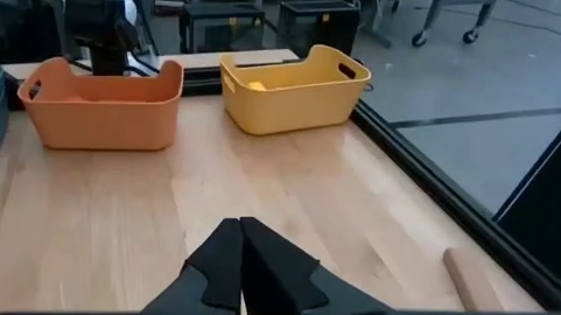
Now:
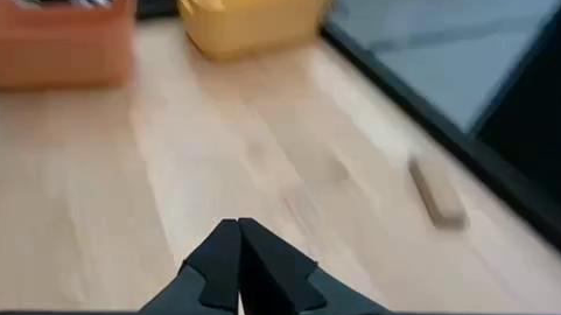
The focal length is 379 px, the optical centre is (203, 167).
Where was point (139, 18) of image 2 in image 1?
[184, 92]
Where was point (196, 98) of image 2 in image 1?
[234, 172]
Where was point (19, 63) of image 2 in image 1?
[75, 128]
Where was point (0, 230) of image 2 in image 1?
[43, 286]
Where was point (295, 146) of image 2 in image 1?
[329, 228]
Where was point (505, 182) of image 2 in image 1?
[546, 285]
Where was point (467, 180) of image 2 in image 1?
[504, 278]
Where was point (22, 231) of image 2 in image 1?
[64, 290]
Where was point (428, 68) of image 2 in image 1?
[456, 150]
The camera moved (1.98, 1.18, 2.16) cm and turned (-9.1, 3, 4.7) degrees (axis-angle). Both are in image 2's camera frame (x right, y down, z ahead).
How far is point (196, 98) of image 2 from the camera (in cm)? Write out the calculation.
Same point in image 1: (234, 172)
Lens distortion: small
With the camera's turn undone = (234, 172) rotated by (9.1, -3, -4.7) degrees = (212, 110)
Parallax in x = 212 − 196 = 16 px
Pixels from centre = 212 − 203 = 9 px
Depth = (focal length × move right − pixels from centre × move ahead) / parallax = (379 × 1.98 − 9 × 2.16) / 16 = (750.42 − 19.44) / 16 = 730.98 / 16 = 45.7 cm
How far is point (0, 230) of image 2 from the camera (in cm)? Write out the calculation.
Same point in image 1: (43, 286)
Lens distortion: small
With the camera's turn undone = (43, 286) rotated by (9.1, -3, -4.7) degrees = (34, 238)
Parallax in x = 34 − 0 = 34 px
Pixels from centre = 34 − 203 = -169 px
Depth = (focal length × move right − pixels from centre × move ahead) / parallax = (379 × 1.98 − (-169) × 2.16) / 34 = (750.42 − (-365.04)) / 34 = 1115.46 / 34 = 32.8 cm
